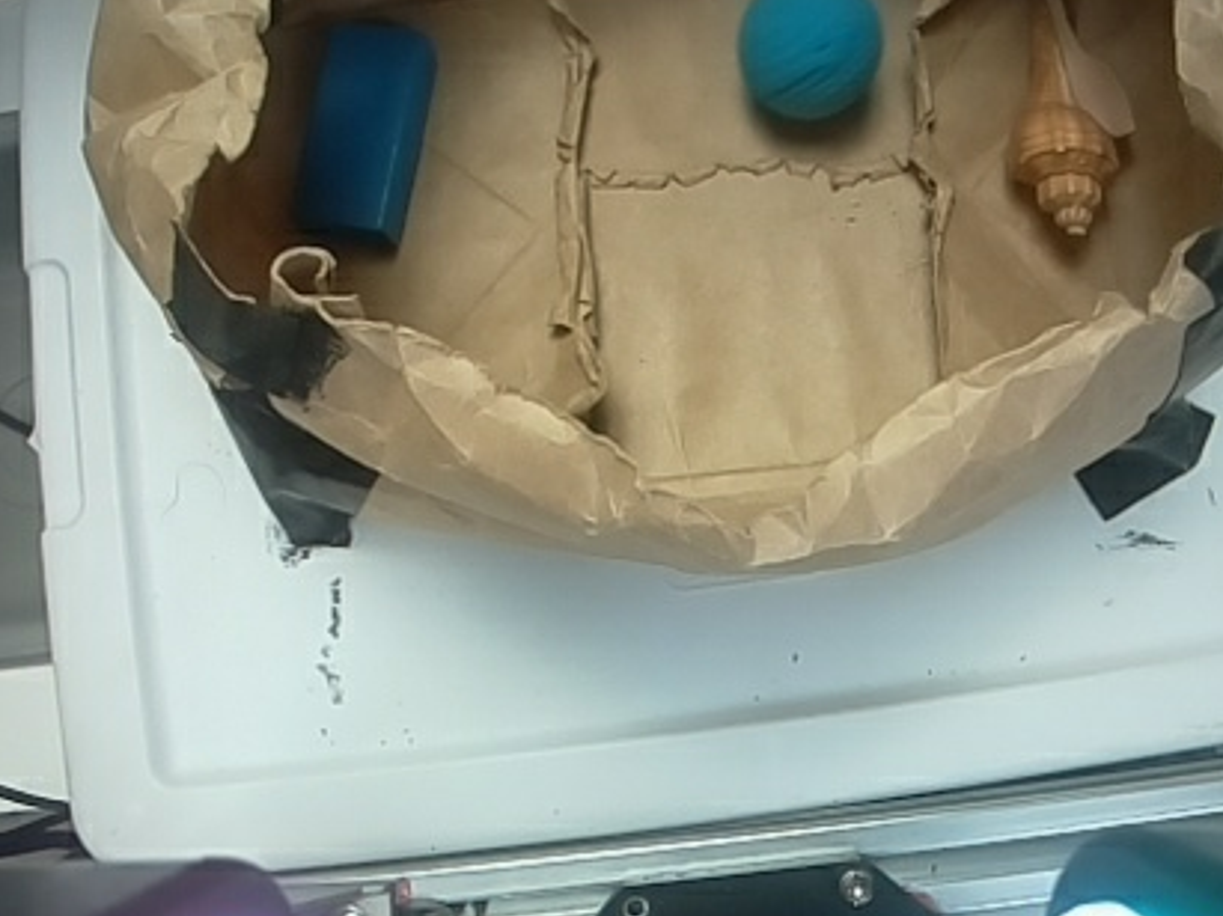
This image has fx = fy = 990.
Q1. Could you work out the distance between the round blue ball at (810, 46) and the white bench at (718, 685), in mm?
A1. 183 mm

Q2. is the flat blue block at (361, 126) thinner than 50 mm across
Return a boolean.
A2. true

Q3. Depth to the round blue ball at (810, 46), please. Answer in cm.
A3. 27.0 cm

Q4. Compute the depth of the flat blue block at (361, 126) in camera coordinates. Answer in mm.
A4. 287 mm

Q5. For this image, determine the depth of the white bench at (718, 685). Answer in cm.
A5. 28.7 cm

